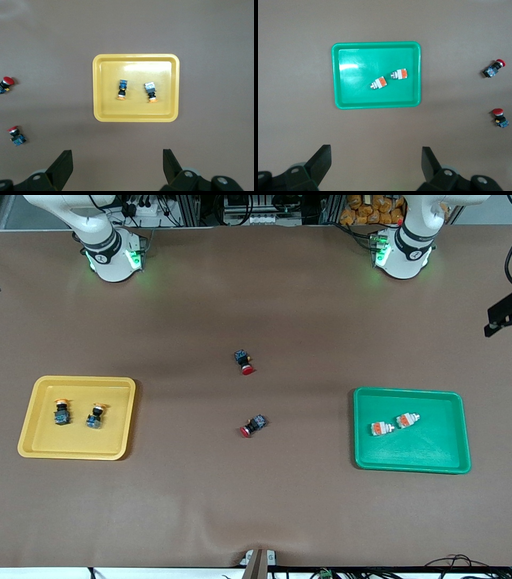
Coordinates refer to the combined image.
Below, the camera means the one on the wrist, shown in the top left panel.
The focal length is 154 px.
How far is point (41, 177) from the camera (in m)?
0.103
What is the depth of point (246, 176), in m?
0.643
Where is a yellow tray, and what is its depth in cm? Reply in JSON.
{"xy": [97, 107], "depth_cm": 61.7}
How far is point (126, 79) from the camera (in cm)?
62.3
